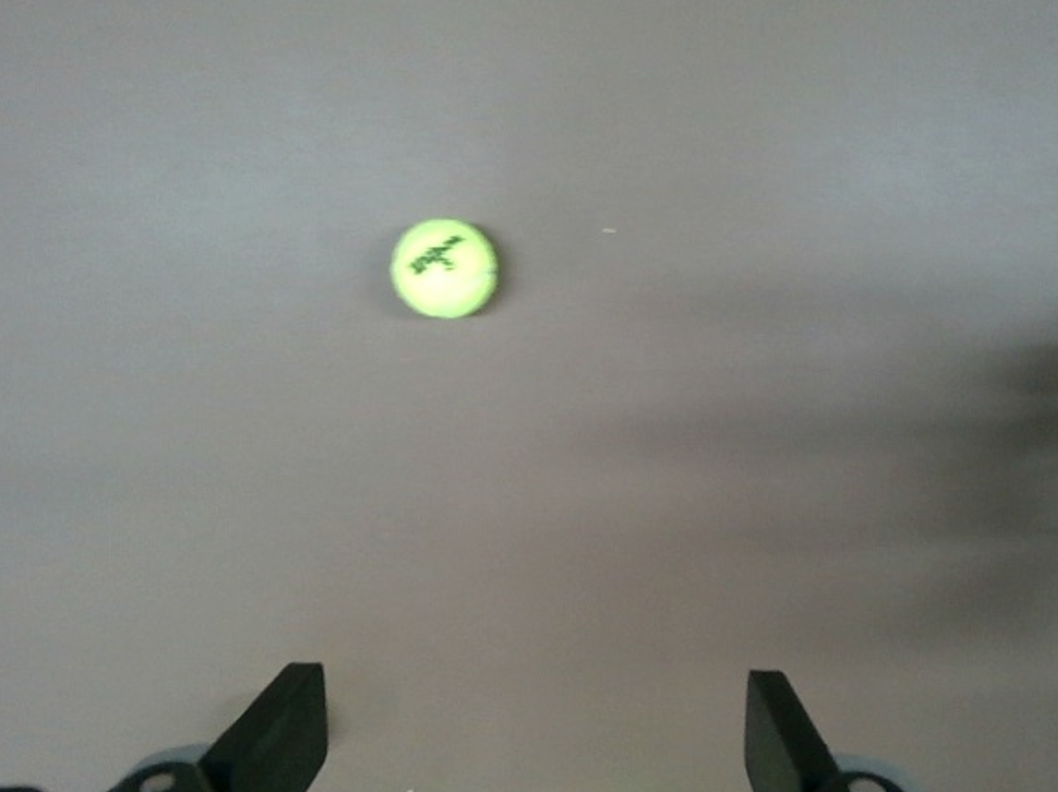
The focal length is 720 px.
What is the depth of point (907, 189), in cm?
53.7
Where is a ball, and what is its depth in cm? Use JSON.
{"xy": [444, 270], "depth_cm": 47.8}
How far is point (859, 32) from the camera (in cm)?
50.7
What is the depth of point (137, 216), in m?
0.516
